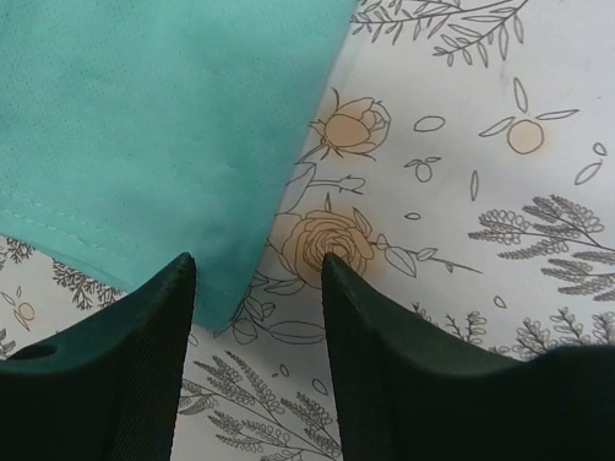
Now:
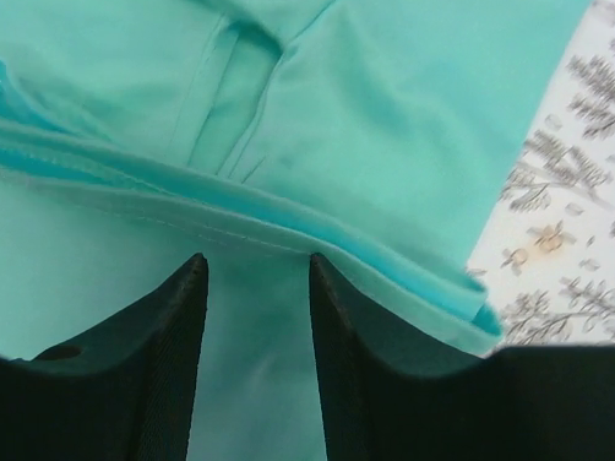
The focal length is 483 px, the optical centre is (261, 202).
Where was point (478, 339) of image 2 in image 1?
out of view
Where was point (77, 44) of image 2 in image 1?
out of view
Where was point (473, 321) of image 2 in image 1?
out of view
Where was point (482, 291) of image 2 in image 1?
out of view
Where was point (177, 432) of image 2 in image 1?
on the gripper
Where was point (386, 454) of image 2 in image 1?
on the gripper
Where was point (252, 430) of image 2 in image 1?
out of view
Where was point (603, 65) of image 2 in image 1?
out of view
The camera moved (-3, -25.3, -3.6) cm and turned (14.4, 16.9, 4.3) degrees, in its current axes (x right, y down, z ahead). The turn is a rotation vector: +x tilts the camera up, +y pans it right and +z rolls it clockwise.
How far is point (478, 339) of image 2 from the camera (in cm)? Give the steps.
Match in image 1: out of view, so can't triangulate
Depth by eye ~ 17.1 cm
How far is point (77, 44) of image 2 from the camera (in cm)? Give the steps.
Match in image 1: out of view, so can't triangulate
Depth by eye ~ 18.9 cm
